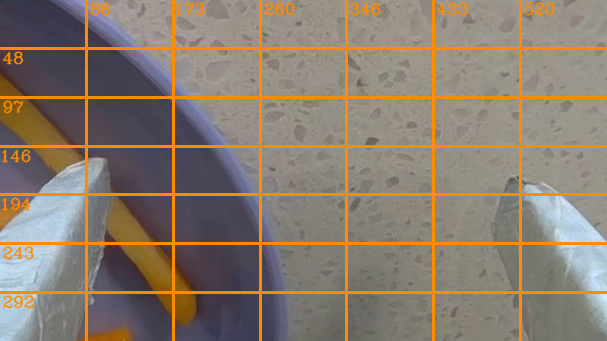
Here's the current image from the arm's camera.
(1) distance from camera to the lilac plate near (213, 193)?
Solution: The depth is 12.3cm.
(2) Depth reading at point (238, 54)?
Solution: 12.5cm, roughly.
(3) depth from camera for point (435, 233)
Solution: 15.8cm.
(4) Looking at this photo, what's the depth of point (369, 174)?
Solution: Close to 14.6cm.
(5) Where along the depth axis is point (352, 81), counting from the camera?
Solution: Depth: 13.3cm.
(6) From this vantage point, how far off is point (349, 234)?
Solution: The camera is 15.4cm from point (349, 234).
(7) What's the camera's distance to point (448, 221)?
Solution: Somewhere near 15.6cm.
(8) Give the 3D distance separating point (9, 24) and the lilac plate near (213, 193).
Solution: It's about 5.3cm.
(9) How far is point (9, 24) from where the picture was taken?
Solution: Roughly 11.1cm from the viewpoint.
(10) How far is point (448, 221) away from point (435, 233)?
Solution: About 0.5cm apart.
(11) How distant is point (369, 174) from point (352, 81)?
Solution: About 2.5cm.
